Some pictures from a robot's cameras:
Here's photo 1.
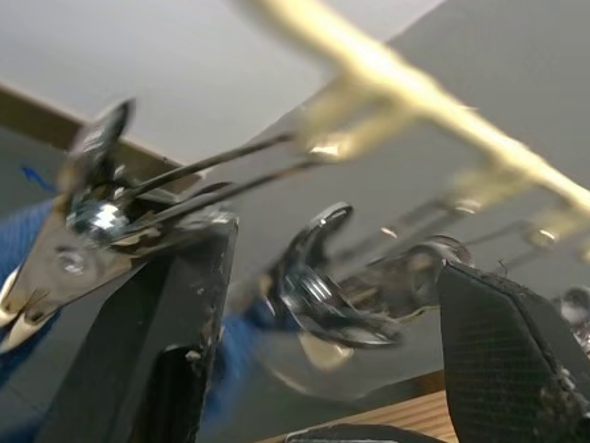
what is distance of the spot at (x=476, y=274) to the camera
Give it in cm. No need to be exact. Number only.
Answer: 9
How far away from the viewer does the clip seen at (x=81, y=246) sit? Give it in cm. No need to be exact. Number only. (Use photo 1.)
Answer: 8
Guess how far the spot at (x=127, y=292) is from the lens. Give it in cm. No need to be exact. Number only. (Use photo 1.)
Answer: 7
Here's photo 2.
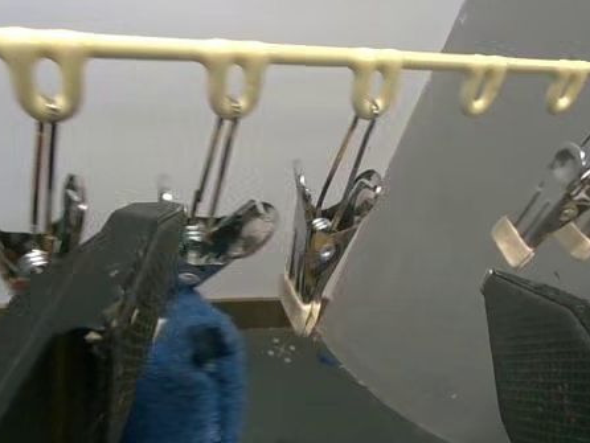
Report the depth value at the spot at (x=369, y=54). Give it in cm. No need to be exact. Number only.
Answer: 17
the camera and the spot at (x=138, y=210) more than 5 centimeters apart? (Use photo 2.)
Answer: yes
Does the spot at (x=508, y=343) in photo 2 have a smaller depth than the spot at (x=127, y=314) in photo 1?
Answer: no
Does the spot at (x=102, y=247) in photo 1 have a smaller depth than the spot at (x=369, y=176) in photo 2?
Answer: yes
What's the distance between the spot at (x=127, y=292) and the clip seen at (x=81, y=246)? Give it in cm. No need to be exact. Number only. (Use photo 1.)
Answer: 1
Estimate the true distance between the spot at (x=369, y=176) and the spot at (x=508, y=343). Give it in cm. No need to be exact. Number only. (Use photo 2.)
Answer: 9
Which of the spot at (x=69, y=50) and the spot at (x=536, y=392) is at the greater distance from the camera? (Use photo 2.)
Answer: spot at (x=69, y=50)
